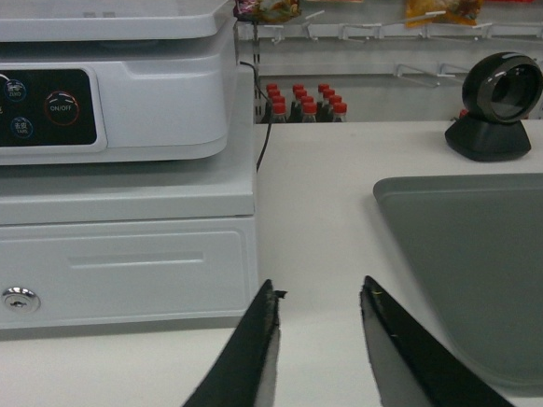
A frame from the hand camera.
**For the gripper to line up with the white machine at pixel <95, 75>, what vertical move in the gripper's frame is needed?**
3.1 cm up

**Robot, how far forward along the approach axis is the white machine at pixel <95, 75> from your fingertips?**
12.0 cm

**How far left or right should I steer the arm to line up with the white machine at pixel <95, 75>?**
10.0 cm left

